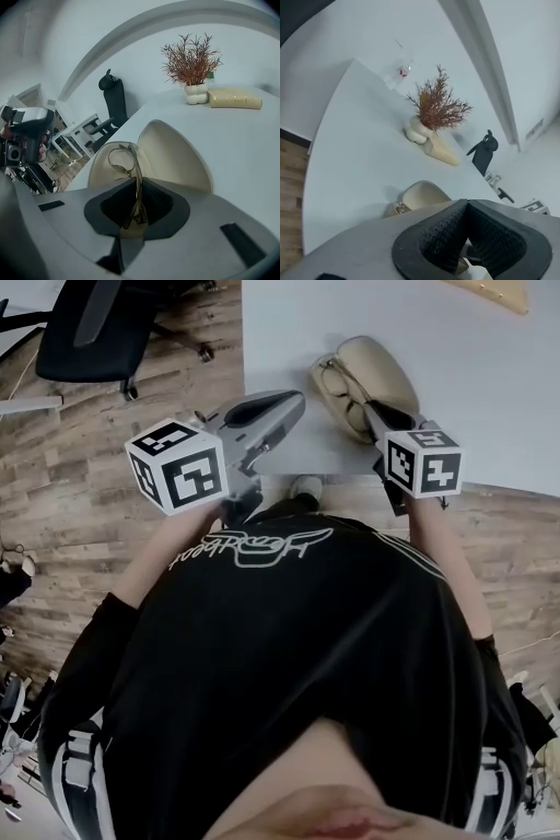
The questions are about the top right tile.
camera depth of the surface at (550,198) ... 1.789 m
camera depth of the case at (422,197) ... 0.260 m
camera depth of the surface at (551,37) ... 0.655 m
camera depth of the surface at (525,104) ... 1.278 m
